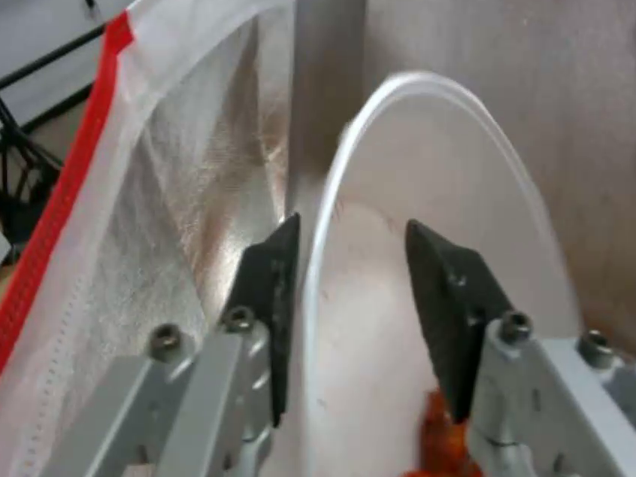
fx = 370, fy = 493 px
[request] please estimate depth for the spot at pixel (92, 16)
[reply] approximately 2.38 metres
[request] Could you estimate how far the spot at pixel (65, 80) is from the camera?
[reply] approximately 2.33 metres
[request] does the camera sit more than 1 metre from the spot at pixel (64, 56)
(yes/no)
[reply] yes
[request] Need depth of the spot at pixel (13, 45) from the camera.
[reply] approximately 2.12 metres
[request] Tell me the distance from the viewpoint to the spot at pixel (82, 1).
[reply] approximately 2.32 metres
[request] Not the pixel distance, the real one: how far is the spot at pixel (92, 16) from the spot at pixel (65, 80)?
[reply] approximately 0.36 metres
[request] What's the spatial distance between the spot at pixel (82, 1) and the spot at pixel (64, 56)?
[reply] approximately 0.29 metres
